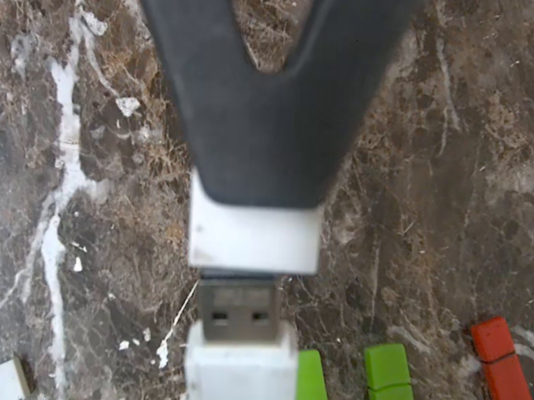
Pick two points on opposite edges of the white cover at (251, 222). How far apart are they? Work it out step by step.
Physical size ≈ 1.7 cm
Edges: (189, 218), (321, 228)
Size in the image = √((321 - 189)² + (228 - 218)²) = 132 px
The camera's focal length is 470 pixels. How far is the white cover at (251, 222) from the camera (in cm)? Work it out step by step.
Distance from the camera = focal length × physical size / size in the image = 470 × 1.7 / 132 = 6.1 cm
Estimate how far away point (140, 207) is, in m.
0.213
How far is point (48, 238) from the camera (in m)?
0.205
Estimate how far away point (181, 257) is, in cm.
21.4
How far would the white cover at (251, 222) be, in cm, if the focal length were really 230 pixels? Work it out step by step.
Distance from the camera = focal length × physical size / size in the image = 230 × 1.7 / 132 = 3.0 cm
